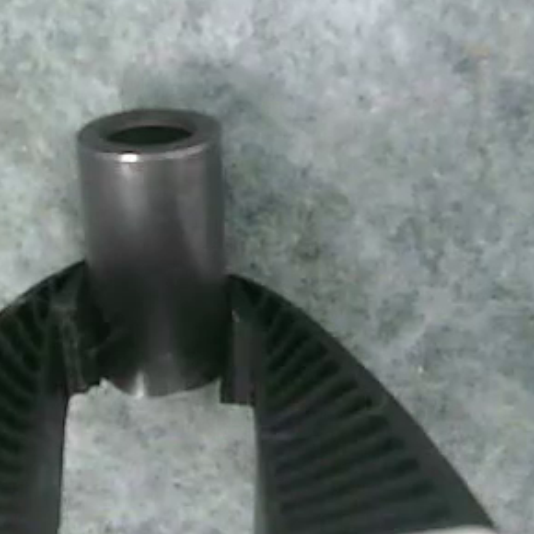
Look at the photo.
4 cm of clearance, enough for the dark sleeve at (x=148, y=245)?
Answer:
yes
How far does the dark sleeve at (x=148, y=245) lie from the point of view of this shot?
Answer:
10.4 cm
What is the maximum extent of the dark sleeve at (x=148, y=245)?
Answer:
3.8 cm
